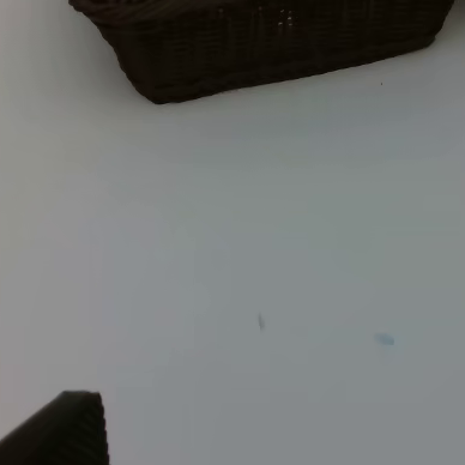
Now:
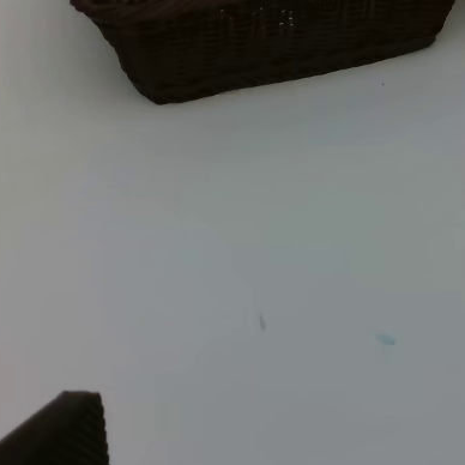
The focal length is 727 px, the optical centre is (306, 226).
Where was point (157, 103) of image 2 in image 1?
[156, 103]
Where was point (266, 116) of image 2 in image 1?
[265, 116]
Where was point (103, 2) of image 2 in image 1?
[102, 2]
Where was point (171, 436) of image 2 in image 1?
[171, 437]
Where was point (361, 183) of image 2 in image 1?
[360, 183]
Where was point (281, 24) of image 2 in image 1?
[280, 24]
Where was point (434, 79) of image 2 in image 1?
[433, 79]
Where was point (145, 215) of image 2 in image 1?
[144, 215]
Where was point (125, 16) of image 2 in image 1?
[124, 16]
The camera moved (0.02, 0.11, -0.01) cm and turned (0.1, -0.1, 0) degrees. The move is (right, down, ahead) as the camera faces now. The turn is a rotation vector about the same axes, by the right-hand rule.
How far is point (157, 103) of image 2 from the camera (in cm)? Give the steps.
In image 1: (156, 103)
Lens distortion: small
Corrected for the turn = (156, 103) rotated by (-0.1, 0.1, 0) degrees = (157, 104)
Disparity in y = 104 - 103 = 1 px, too small to triangulate
Estimated depth: about 53.4 cm
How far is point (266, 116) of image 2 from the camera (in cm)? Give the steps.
In image 1: (265, 116)
Lens distortion: small
Corrected for the turn = (265, 116) rotated by (-0.1, 0.1, 0) degrees = (266, 117)
Disparity in y = 117 - 116 = 1 px, too small to triangulate
Estimated depth: about 53.0 cm
